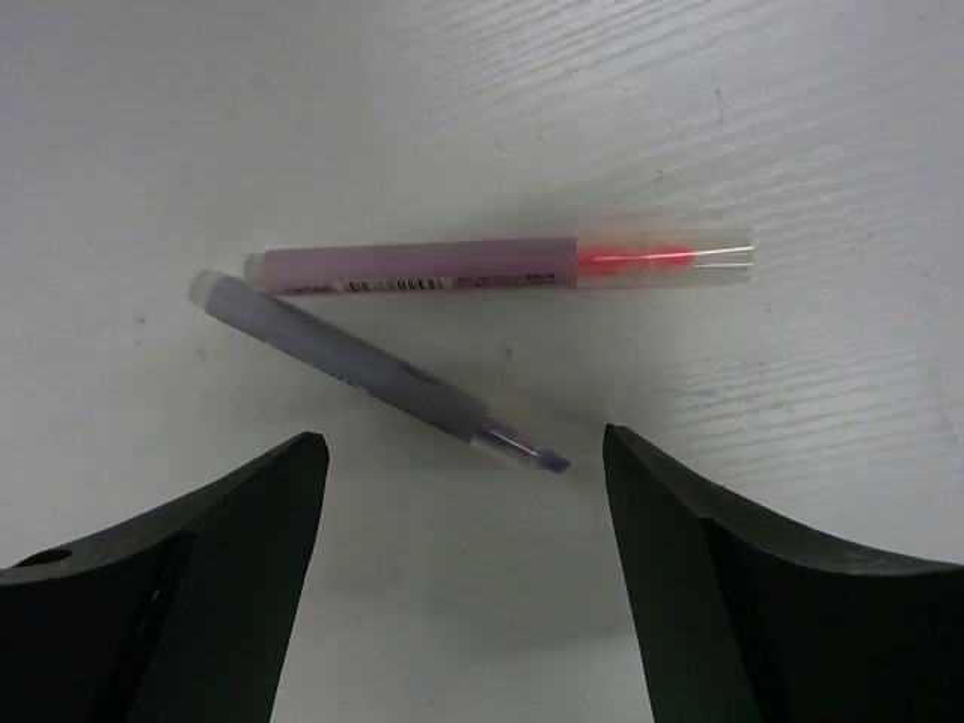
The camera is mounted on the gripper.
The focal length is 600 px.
Prompt: Within 2 centimetres, is the end effector aimed at the pink-red pen at column 497, row 261? (yes/no)
Response: no

Prompt: Is the arm lined up on the pale blue-grey pen at column 363, row 369, give or take 5 centimetres? (yes/no)
Response: yes

Prompt: tcp to the pale blue-grey pen at column 363, row 369 along the approach axis, how far
Report lengths in centimetres.
Response: About 1.6 centimetres.

Prompt: How far does the hand have to reach forward to get level with the pink-red pen at column 497, row 261 in centimetres?
Response: Close to 2.7 centimetres.

